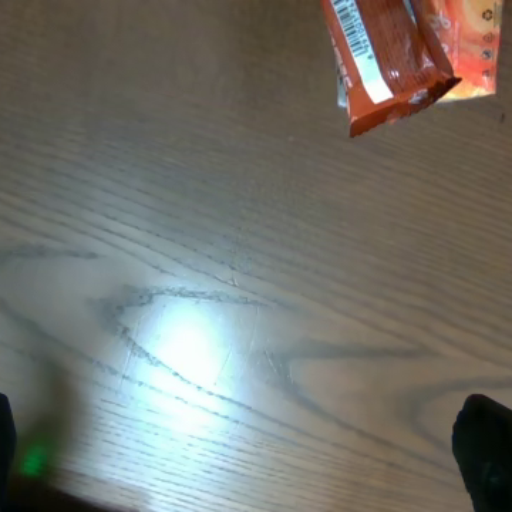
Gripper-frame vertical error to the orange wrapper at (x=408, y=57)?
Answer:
Up 6.2 cm.
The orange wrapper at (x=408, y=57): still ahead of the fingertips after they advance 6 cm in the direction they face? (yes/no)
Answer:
Yes.
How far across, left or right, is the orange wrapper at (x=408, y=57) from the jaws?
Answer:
Right 7.7 cm.
